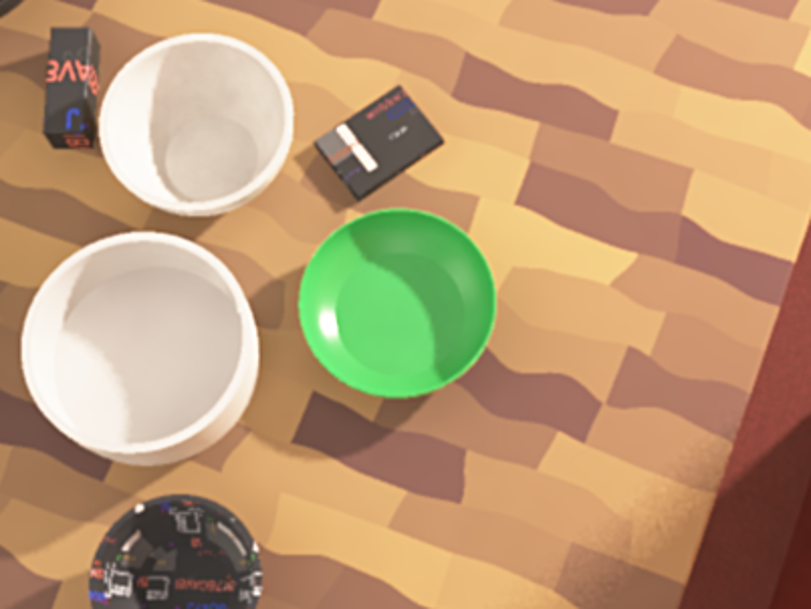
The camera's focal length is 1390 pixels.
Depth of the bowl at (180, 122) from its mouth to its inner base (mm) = 51
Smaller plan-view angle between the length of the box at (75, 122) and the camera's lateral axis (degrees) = 90
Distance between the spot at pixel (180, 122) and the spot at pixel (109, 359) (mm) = 151
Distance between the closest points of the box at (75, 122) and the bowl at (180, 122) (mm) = 25
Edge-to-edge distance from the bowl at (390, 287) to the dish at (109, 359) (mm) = 26
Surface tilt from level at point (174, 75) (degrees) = 67
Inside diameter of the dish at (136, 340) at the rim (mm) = 115
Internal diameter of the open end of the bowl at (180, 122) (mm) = 100
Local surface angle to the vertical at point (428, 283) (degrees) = 90
